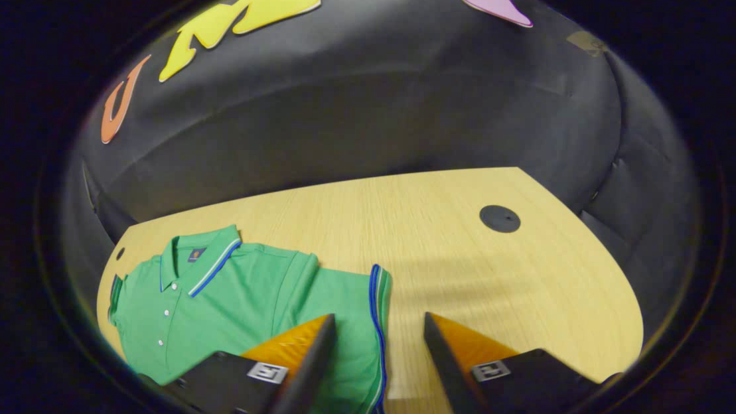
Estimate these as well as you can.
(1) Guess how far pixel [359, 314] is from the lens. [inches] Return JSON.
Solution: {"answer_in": 6}
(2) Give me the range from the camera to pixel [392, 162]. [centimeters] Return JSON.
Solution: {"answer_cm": 34}
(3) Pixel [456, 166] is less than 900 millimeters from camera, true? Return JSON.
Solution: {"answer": true}
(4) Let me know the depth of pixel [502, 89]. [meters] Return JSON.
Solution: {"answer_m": 0.24}
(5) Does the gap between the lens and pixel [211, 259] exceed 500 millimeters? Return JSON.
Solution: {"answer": false}
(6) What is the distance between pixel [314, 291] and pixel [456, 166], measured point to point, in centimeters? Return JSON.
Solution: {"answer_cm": 32}
